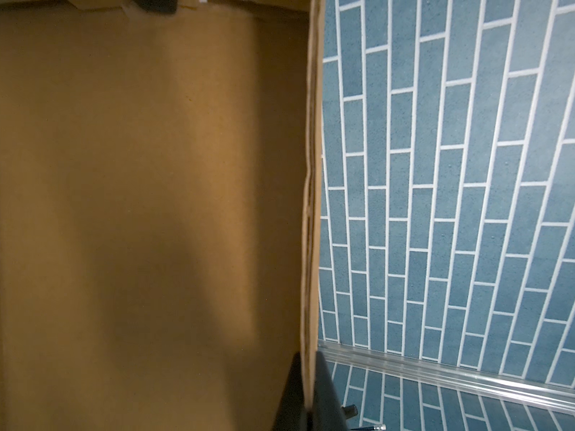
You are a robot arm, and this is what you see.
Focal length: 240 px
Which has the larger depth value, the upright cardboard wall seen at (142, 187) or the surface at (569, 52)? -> The surface at (569, 52), I'd say.
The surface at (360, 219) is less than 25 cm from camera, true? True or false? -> false
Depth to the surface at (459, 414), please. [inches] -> 18.8 in from the camera.
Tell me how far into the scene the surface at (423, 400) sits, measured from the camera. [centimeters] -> The depth is 51.8 cm.
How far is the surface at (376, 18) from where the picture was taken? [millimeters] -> The surface at (376, 18) sits about 391 mm away.
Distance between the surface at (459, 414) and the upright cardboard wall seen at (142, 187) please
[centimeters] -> Just about 69.8 cm.
